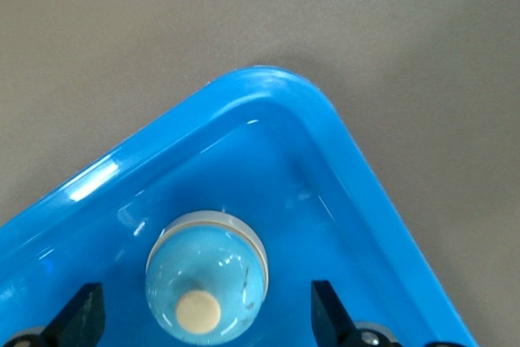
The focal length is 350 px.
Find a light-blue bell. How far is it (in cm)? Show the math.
Pixel: (206, 281)
Opposite edges: (207, 211), (207, 345)
Size in pixels = 345 - 211 = 134 px
True size ~ 6.3 cm
Depth = focal length * true size / size in pixels = 350 * 6.3 / 134 = 16.5 cm
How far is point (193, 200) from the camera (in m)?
0.19
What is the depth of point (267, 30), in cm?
17.8
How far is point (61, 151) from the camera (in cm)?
19.3
